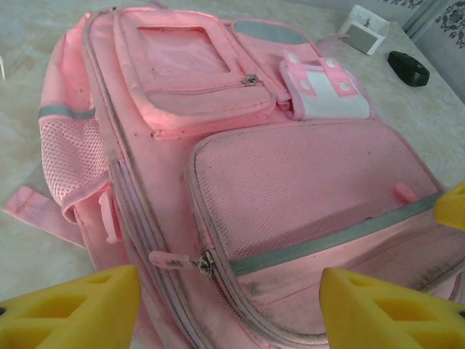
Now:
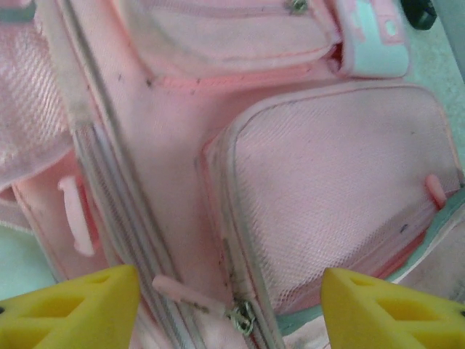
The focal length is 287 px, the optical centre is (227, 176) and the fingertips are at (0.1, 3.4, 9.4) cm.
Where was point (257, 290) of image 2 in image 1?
[214, 243]
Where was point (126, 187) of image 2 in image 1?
[136, 195]
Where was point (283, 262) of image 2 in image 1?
[238, 228]
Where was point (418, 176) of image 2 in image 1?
[382, 183]
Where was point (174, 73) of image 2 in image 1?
[165, 127]
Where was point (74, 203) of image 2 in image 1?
[107, 210]
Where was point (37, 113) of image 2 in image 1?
[91, 163]
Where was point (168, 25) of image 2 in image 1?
[159, 101]
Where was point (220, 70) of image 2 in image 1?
[191, 121]
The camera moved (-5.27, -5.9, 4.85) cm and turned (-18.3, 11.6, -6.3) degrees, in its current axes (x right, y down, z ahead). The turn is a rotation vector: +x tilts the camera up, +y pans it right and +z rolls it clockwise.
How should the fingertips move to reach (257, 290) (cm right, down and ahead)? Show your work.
Same point in image 1: (214, 243)
Lens distortion: small
With the camera's turn undone = (214, 243) rotated by (18.3, -11.6, 6.3) degrees = (153, 145)
Disparity in y = 145 - 290 = -145 px
Pixels from centre = 145 - 176 = -31 px
Depth = (focal length * move down - pixels from centre * move ahead) / disparity = (287 * (-5.9) - (-31) * 4.85) / (-145) = (-1693.3 - (-150.35)) / (-145) = -1542.95 / (-145) = 10.6 cm
Right of the camera = (x - centre x) * depth / focal length = (257 - 227) * 10.6 / 287 = 1.1 cm
Down from the camera = (y - centre y) * depth / focal length = (290 - 176) * 10.6 / 287 = 4.2 cm
Offset = (right, down, depth) - fingertips = (1.1, 4.2, 10.6) - (0.1, 3.4, 9.4) = (1.0, 0.8, 1.2) cm
Is that point where the fingertips would close? maybe
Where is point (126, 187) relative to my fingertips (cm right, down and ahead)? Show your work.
Same point in image 1: (136, 195)
Lens distortion: small
With the camera's turn undone = (136, 195) rotated by (18.3, -11.6, 6.3) degrees = (65, 84)
Disparity in y = 84 - 187 = -103 px
Pixels from centre = 84 - 176 = -92 px
Depth = (focal length * move down - pixels from centre * move ahead) / disparity = (287 * (-5.9) - (-92) * 4.85) / (-103) = (-1693.3 - (-446.2)) / (-103) = -1247.1 / (-103) = 12.1 cm
Right of the camera = (x - centre x) * depth / focal length = (126 - 227) * 12.1 / 287 = -4.3 cm
Down from the camera = (y - centre y) * depth / focal length = (187 - 176) * 12.1 / 287 = 0.5 cm
Offset = (right, down, depth) - fingertips = (-4.3, 0.5, 12.1) - (0.1, 3.4, 9.4) = (-4.4, -2.9, 2.7) cm
Is that point where the fingertips would close? no
